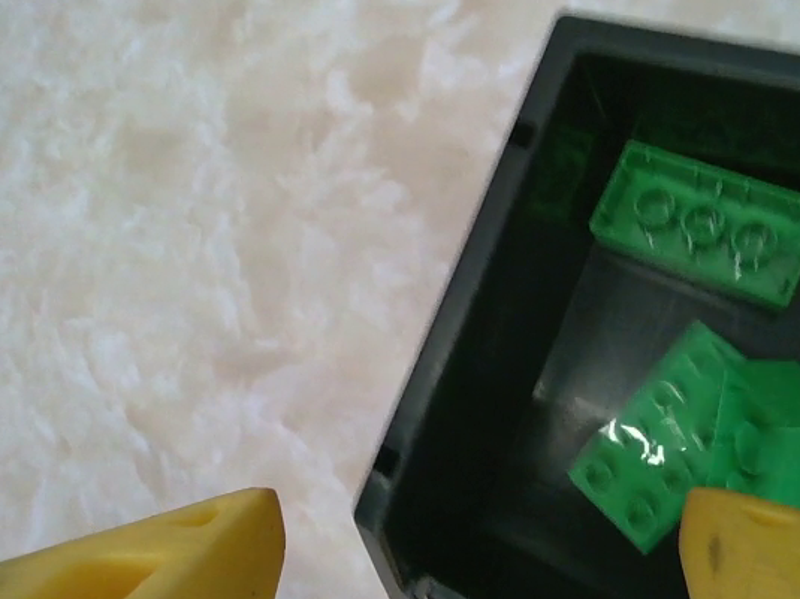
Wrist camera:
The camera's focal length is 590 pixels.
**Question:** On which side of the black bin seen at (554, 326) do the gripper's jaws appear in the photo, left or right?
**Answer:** left

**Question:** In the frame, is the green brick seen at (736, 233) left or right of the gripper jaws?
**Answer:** right

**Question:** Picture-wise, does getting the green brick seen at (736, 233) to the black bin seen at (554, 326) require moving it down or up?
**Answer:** down

